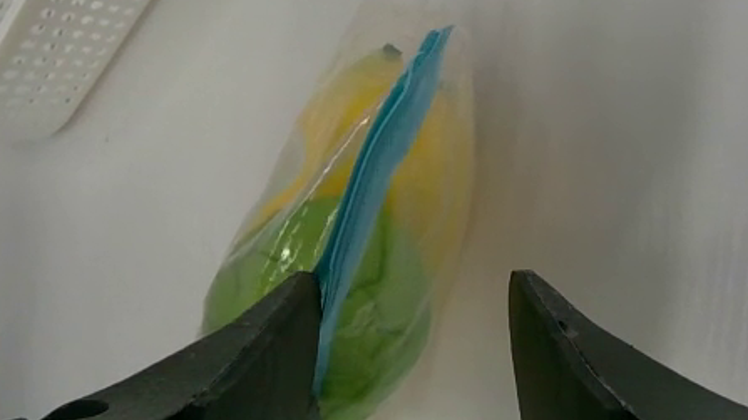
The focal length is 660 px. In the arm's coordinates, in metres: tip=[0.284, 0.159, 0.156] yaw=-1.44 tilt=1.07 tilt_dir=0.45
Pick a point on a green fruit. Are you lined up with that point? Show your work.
Green fruit: pixel (384, 323)
Going straight down, the gripper lands at: (585, 277)
Offset right in the picture ≈ -0.031 m
Offset up in the picture ≈ -0.013 m
Picture right, in the arm's axes = (cos(yaw), sin(yaw)) = (cos(-1.44), sin(-1.44)) = (0.130, -0.991)
Picture up, in the arm's axes = (-sin(yaw), cos(yaw)) = (0.991, 0.130)
Move = offset right × picture right + offset up × picture up = -0.031 × (0.130, -0.991) + (-0.013) × (0.991, 0.130) = (-0.017, 0.029) m
Target = tip + move = (0.284, 0.159) + (-0.017, 0.029) = (0.267, 0.188) m
Length of the move = √((-0.017)² + 0.029²) = 0.034 m
Lined up (within 0.02 m)? 0.034 ≥ 0.02, so no
